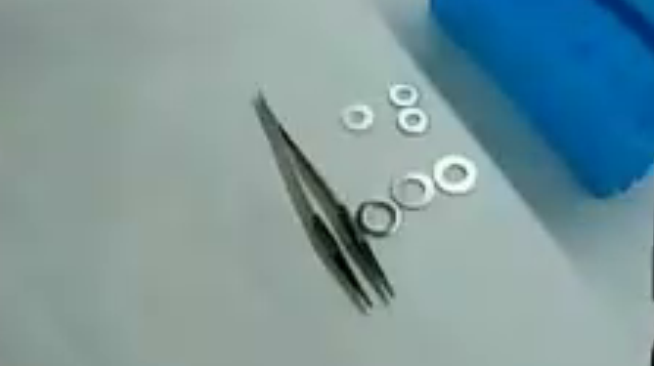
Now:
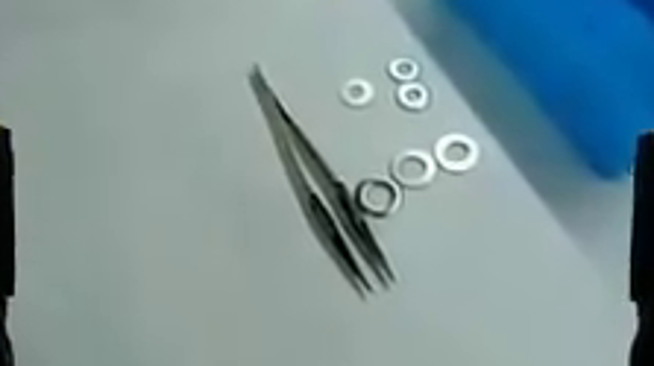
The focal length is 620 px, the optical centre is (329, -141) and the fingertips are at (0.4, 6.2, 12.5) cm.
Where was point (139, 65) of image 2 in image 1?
[144, 92]
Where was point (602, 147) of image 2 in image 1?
[596, 168]
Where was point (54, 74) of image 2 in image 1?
[59, 100]
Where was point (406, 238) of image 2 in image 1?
[406, 257]
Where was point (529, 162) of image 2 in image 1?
[525, 183]
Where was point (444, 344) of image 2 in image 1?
[444, 357]
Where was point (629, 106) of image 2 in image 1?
[622, 127]
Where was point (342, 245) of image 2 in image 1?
[344, 264]
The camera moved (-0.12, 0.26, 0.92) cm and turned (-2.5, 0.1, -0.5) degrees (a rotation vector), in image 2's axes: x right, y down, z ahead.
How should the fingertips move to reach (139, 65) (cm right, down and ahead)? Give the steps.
In image 1: (144, 92)
Lens distortion: too large to triangulate
Estimated depth ≈ 28.1 cm
Right of the camera ≈ -9.3 cm
Down from the camera ≈ 10.1 cm
Offset = (right, down, depth) − fingertips = (-9.3, 10.1, 28.1) − (0.4, 6.2, 12.5) = (-9.7, 3.9, 15.6) cm
Between the fingers? no
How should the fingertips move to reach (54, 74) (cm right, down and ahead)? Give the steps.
In image 1: (59, 100)
Lens distortion: too large to triangulate
Estimated depth ≈ 27.1 cm
Right of the camera ≈ -13.6 cm
Down from the camera ≈ 10.6 cm
Offset = (right, down, depth) − fingertips = (-13.6, 10.6, 27.1) − (0.4, 6.2, 12.5) = (-14.0, 4.4, 14.6) cm
Between the fingers? no
